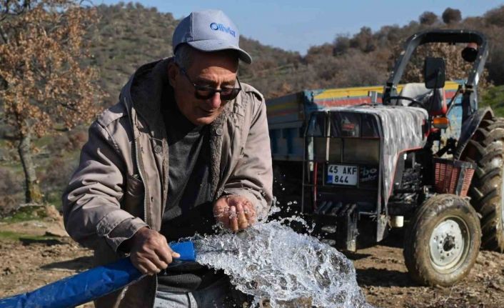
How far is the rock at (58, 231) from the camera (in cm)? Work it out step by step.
Endpoints: (45, 231), (68, 235)
Real size ≈ 38.1 cm
Apparent size = √((68 - 45)² + (235 - 231)²) = 23 px
Focal length ≈ 700 px
Distance from the camera = focal length · real size / apparent size = 700 · 38.1 / 23 = 1159.6 cm
